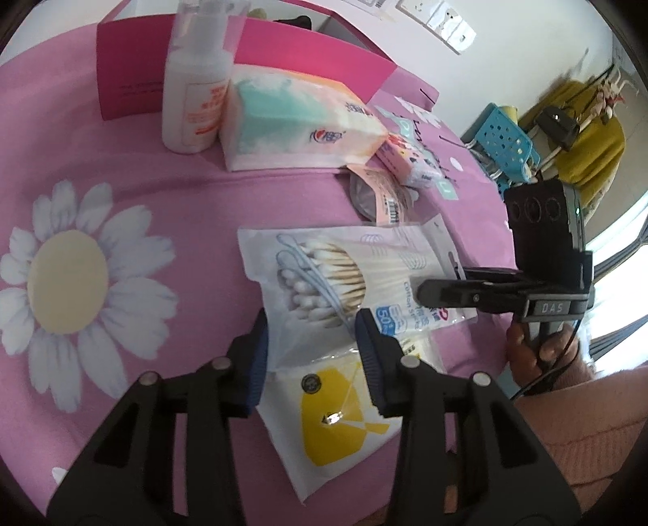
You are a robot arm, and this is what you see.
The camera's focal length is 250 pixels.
Distance from camera: which is greater, the pink daisy cloth near (170, 211) or the surface at (390, 59)?
[A] the surface at (390, 59)
[B] the pink daisy cloth near (170, 211)
Answer: [A] the surface at (390, 59)
depth of the cotton swab bag near (324, 279)
[A] 0.13 m
[B] 0.21 m
Answer: [A] 0.13 m
the surface at (397, 81) further from lens than the surface at (338, 403)
[A] Yes
[B] No
Answer: [A] Yes
Determine whether the surface at (523, 202) is located at a distance greater than 0.08 m from the camera.
[A] Yes
[B] No
Answer: [A] Yes
distance camera the surface at (183, 295)
[A] 0.22 m
[B] 0.11 m
Answer: [B] 0.11 m
So how far away from us is the surface at (167, 136) in this picture?
[A] 0.06 m
[B] 0.14 m
[C] 0.09 m
[D] 0.04 m
Answer: [B] 0.14 m
